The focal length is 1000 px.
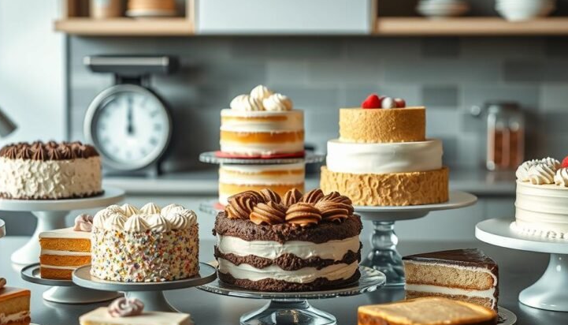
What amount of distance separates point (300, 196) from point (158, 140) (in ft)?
7.85

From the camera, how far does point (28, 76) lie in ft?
14.3

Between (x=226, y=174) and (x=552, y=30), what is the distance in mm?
1916

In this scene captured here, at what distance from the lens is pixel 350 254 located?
5.72ft

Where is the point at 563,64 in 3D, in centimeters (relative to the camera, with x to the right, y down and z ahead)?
(120, -42, 435)

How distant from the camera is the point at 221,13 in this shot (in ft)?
13.0

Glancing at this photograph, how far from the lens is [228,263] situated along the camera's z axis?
5.63ft

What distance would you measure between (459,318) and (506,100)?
2996mm

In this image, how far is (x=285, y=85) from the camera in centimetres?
437

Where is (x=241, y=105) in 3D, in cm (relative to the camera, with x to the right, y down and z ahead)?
(-11, -14, 253)

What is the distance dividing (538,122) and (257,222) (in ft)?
9.60

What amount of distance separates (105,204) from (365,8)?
1.87 metres

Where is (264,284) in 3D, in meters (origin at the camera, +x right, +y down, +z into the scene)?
(-0.03, 0.21, 1.68)

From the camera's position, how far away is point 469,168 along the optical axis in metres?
4.34

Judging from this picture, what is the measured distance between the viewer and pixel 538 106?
437 centimetres

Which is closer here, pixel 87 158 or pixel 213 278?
pixel 213 278

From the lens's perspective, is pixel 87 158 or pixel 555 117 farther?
pixel 555 117

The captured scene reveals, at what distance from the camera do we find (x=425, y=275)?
189cm

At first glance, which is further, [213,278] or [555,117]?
[555,117]

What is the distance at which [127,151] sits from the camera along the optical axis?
4.13 metres

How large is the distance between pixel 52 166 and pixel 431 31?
6.65 feet

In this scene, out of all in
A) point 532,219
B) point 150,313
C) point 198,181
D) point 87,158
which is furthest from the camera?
point 198,181

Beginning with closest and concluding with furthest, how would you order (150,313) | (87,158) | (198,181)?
(150,313)
(87,158)
(198,181)
